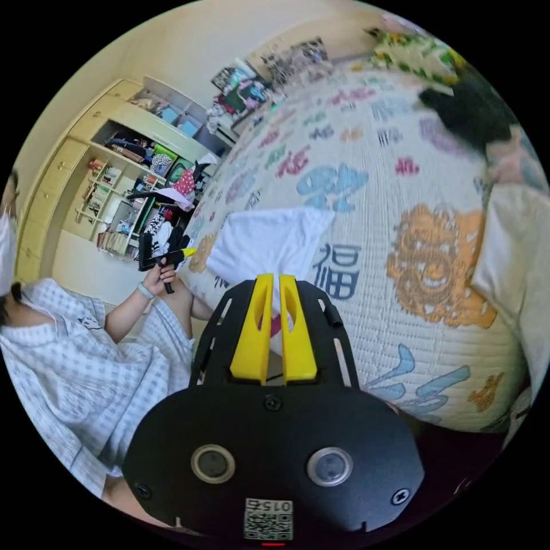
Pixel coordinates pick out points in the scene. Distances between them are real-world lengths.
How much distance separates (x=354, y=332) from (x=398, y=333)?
0.056 metres

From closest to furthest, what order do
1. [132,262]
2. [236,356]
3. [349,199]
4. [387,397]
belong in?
[236,356], [387,397], [349,199], [132,262]

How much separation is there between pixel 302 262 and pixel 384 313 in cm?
14.9

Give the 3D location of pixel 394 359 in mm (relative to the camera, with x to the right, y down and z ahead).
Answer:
(139, 93, 144)

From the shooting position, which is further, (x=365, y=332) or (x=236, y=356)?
(x=365, y=332)

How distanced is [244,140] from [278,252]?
3.336 ft

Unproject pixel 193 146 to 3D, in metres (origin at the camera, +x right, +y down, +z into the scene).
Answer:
(-1.260, -2.040, 1.782)

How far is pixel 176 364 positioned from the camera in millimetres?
337

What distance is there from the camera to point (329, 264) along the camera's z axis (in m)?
0.234

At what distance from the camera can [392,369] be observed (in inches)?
5.56

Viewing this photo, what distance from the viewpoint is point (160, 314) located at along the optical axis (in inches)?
18.36

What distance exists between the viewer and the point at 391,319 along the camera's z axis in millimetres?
160

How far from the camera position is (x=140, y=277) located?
2.036 meters

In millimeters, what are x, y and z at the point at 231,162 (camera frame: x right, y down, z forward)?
(-257, -680, 775)

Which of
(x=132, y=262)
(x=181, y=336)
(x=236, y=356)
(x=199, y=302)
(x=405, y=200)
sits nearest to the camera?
(x=236, y=356)

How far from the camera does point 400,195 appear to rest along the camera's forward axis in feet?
0.593

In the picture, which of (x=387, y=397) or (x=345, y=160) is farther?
(x=345, y=160)

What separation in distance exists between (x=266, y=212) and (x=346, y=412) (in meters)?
0.382

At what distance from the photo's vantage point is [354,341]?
7.10 inches

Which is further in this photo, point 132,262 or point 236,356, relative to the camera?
point 132,262

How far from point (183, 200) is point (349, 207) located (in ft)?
4.446

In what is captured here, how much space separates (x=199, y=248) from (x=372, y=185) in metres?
0.617

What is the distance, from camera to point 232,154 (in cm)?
84.7
